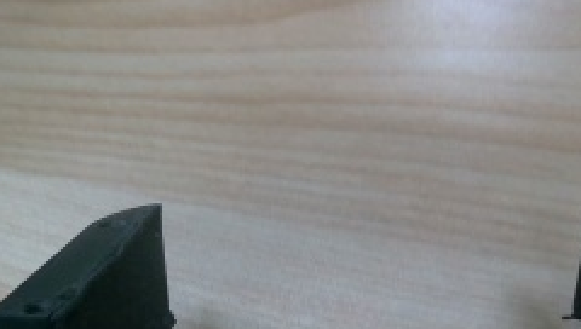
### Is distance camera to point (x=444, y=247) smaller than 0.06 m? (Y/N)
N

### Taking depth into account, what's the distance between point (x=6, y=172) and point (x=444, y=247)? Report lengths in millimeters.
109 mm

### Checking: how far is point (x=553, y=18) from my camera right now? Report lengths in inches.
6.1 in

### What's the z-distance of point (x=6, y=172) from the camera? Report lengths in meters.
0.137 m

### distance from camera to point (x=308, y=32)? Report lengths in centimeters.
15.8 cm

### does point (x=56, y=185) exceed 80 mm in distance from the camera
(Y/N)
Y

